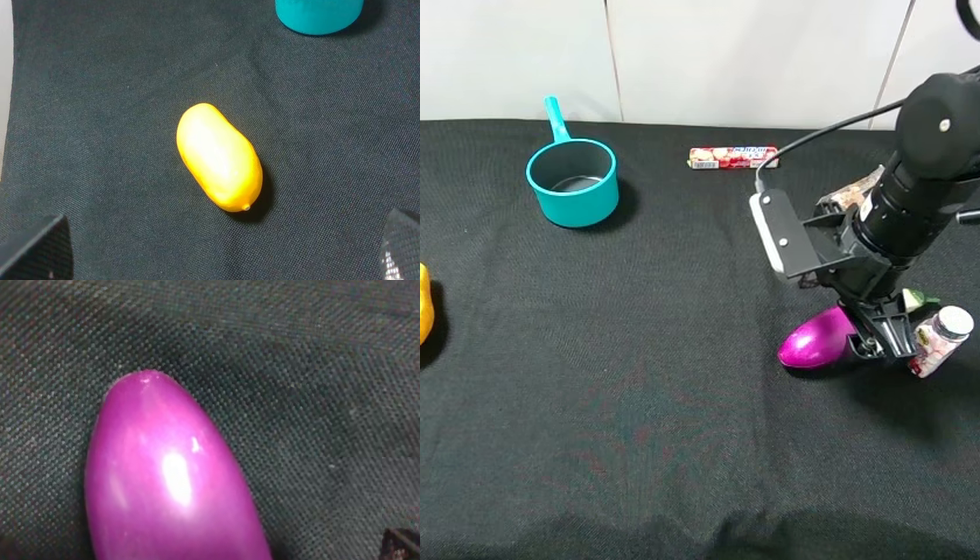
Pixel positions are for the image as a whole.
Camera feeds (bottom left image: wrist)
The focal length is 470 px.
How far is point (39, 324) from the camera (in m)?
0.150
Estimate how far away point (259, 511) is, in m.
0.166
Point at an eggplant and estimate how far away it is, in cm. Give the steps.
Location: (177, 522)
Edges: (92, 540), (248, 489)
Span in the image = √((248 - 92)² + (540 - 489)²) = 164 px
Physical span ≈ 4.6 cm
Distance from the camera = focal length × physical span / span in the image = 470 × 4.6 / 164 = 13.2 cm
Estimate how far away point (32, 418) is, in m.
0.156
